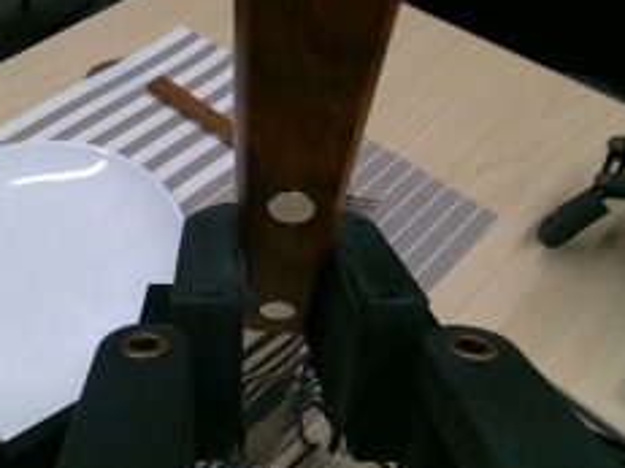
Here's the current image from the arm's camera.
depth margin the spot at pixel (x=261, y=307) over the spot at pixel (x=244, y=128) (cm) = 2.9
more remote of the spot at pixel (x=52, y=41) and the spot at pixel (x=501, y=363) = spot at pixel (x=52, y=41)
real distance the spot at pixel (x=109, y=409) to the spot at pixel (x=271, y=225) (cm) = 3.6
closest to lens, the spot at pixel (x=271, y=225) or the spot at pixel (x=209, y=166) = spot at pixel (x=271, y=225)
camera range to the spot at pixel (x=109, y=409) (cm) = 5.7
